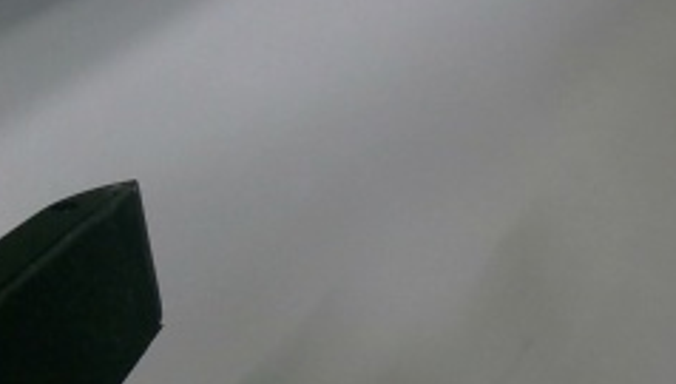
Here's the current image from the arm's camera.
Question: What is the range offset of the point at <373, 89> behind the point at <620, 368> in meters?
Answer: 0.050

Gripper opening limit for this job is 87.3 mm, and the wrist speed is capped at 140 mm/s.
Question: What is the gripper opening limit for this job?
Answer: 87.3 mm

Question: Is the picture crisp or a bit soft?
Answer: It is a bit soft and grainy, with dim, uneven lighting.

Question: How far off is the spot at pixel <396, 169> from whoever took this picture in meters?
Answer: 0.164

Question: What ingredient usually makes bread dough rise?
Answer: Yeast

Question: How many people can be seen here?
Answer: None

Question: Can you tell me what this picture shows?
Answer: A dark, angular object pokes in from the lower left against a plain, pale grey surface with soft shadows.

